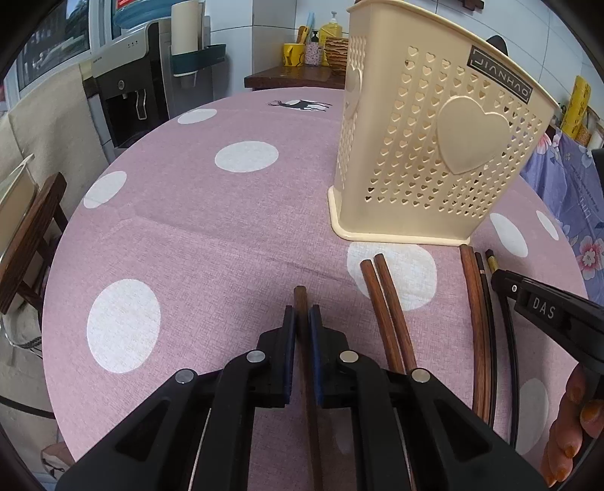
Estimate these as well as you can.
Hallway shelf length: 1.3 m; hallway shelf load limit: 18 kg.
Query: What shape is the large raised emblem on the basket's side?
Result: Heart
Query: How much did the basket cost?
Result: Can't tell from the photo.
Query: Which sits in front relative to the camera, the spot at [267, 148] or the spot at [479, 385]?
Result: the spot at [479, 385]
Query: farther from camera: the brown chopstick seen at [300, 298] or the cream holder seen at [427, 151]?
Result: the brown chopstick
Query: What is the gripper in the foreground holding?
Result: It is holding a brown stick that looks like a chopstick.
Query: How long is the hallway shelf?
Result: The hallway shelf is 1.3 m long.
